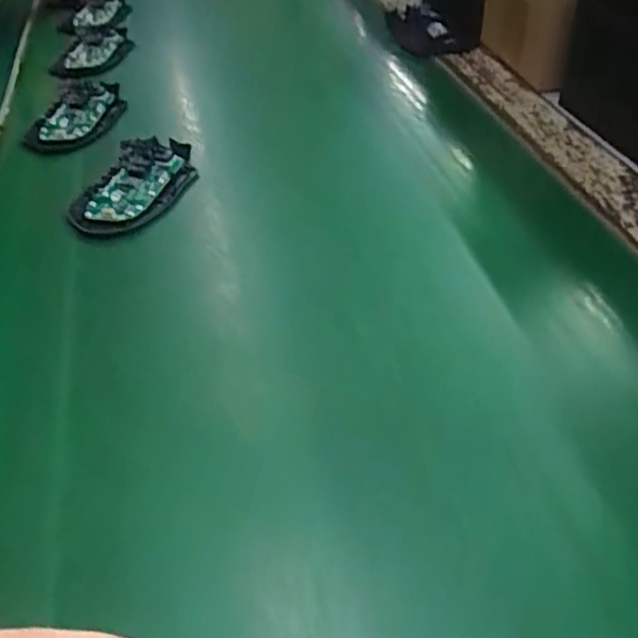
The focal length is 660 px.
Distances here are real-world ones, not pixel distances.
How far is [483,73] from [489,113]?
0.228 feet

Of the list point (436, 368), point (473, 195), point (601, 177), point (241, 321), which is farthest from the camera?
point (241, 321)

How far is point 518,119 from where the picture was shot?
574 millimetres

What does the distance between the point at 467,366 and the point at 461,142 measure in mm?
705

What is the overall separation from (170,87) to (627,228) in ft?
4.512

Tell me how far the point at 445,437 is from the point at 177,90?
100.5 cm

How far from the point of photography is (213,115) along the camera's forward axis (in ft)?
4.895

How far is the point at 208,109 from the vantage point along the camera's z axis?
150.7 centimetres

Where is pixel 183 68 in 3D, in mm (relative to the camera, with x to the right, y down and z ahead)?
(-312, -577, 1527)

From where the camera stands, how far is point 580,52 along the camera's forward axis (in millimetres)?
660

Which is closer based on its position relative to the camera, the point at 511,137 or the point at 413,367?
the point at 511,137

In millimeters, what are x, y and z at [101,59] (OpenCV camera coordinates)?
(-260, -310, 793)

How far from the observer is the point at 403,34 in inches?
33.12

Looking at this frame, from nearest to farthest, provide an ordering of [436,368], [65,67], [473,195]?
[473,195] → [65,67] → [436,368]

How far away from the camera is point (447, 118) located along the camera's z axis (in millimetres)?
703

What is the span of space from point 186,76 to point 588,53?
1.092m

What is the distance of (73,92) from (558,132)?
1.527ft

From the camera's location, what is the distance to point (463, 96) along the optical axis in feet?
2.095

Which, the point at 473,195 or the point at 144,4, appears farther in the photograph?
the point at 144,4

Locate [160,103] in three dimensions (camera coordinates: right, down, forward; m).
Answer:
(-0.379, -0.516, 1.586)

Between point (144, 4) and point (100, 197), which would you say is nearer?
point (100, 197)

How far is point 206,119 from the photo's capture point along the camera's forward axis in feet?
4.957

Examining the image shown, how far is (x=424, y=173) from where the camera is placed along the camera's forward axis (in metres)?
0.833
